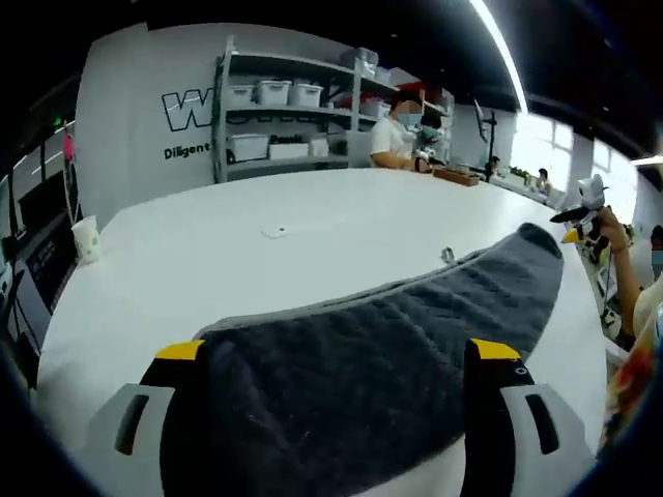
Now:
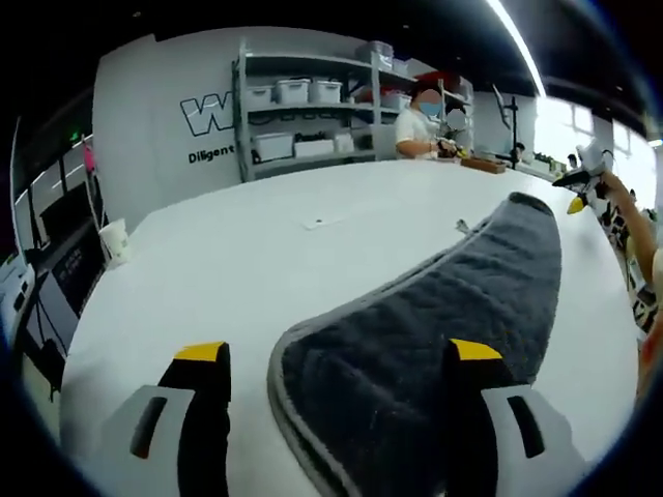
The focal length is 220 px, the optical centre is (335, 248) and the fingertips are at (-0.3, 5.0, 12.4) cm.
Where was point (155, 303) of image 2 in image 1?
[124, 306]
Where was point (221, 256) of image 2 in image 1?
[188, 263]
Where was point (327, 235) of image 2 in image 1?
[293, 246]
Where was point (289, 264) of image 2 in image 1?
[254, 274]
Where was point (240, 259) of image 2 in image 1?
[207, 267]
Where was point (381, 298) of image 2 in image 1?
[355, 305]
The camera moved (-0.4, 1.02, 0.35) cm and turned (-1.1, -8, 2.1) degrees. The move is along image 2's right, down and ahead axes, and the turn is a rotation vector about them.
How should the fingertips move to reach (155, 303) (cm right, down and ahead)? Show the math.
Match in image 1: (124, 306)
Lens distortion: too large to triangulate
Depth by eye ≈ 20.7 cm
Right of the camera ≈ -23.3 cm
Down from the camera ≈ 7.2 cm
From the fingertips = (right, down, depth) − fingertips = (-23.3, 7.2, 20.7) − (-0.3, 5.0, 12.4) = (-23.0, 2.2, 8.3) cm
Is that point where the fingertips would close? no
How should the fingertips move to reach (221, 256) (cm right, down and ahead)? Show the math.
Match in image 1: (188, 263)
Lens distortion: too large to triangulate
Depth by eye ≈ 30.6 cm
Right of the camera ≈ -17.6 cm
Down from the camera ≈ 1.2 cm
From the fingertips = (right, down, depth) − fingertips = (-17.6, 1.2, 30.6) − (-0.3, 5.0, 12.4) = (-17.3, -3.8, 18.2) cm
Is that point where the fingertips would close? no
